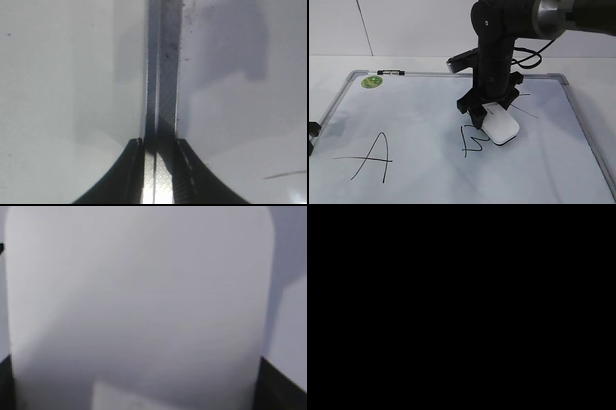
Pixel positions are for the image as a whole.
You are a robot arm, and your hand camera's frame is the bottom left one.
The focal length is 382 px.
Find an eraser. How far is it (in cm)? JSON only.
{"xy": [139, 312], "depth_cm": 8.8}
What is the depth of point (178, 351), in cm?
9.0
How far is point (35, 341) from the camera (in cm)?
9.1
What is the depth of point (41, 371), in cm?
9.3
